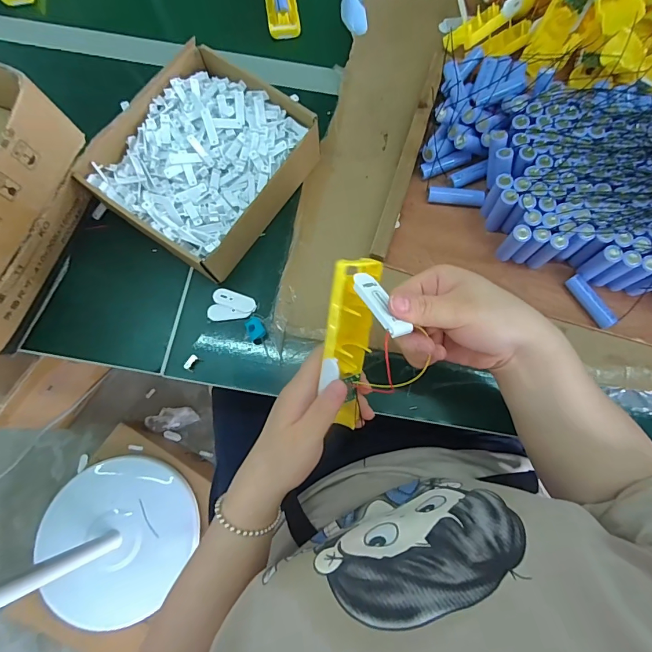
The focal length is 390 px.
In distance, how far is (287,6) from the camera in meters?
0.537

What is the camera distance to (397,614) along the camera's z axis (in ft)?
0.758

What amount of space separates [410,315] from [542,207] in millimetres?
233

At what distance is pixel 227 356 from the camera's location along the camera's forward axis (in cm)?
44.6

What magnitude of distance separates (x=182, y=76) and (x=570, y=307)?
0.516 m

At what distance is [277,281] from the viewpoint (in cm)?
46.0

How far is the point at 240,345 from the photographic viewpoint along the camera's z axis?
0.447m

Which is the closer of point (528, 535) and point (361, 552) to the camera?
point (528, 535)

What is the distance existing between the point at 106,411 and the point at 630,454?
4.005 feet

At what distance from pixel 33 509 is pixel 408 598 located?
120.4cm

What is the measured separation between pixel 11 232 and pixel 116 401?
2.936 ft

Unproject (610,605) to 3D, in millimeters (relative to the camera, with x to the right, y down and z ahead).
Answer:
(148, 145, 199)

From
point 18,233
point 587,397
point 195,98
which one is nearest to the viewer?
point 587,397

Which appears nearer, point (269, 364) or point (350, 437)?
point (269, 364)

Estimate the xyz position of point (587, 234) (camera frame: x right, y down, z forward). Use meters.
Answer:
(0.265, -0.092, 0.381)

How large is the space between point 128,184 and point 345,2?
0.940 ft

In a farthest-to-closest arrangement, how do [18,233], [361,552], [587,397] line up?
[18,233], [587,397], [361,552]

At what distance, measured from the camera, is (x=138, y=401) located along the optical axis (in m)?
1.173

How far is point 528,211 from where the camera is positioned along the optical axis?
39.0cm

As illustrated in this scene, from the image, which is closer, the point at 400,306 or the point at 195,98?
the point at 400,306

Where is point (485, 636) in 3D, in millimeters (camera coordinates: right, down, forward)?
(84, 163, 205)

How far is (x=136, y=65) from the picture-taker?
557mm

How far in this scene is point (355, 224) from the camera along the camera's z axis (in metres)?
0.468
